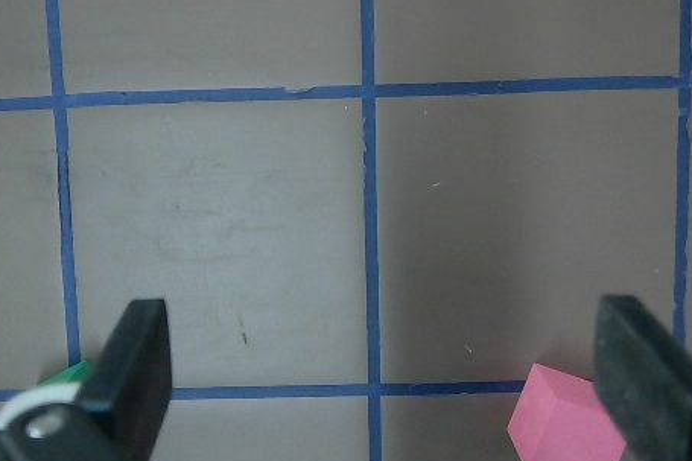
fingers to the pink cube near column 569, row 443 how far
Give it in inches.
roughly 16.4 in
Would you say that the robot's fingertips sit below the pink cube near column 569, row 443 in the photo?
no
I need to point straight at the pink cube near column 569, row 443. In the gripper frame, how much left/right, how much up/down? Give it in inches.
5.9 in to the right; 9.5 in down
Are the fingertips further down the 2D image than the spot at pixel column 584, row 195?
yes
